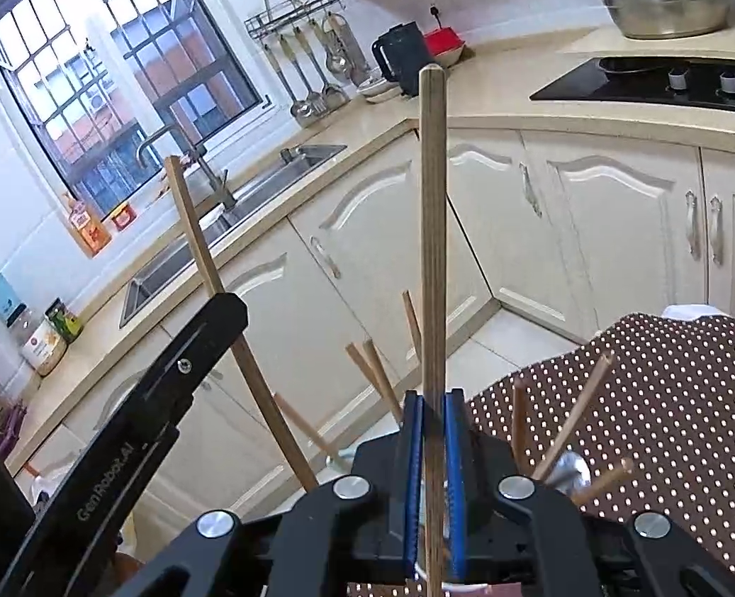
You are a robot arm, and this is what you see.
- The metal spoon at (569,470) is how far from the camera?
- roughly 0.20 meters
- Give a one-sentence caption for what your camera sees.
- A gripper holds an upright wooden stick in a kitchen with pale cabinets.
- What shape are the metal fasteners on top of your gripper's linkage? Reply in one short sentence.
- They are round.
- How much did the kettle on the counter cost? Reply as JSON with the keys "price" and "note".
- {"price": null, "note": "I can't tell what the kettle cost from the photo."}
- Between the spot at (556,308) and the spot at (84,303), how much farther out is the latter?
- roughly 0.19 meters
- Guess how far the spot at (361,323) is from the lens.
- roughly 1.30 meters
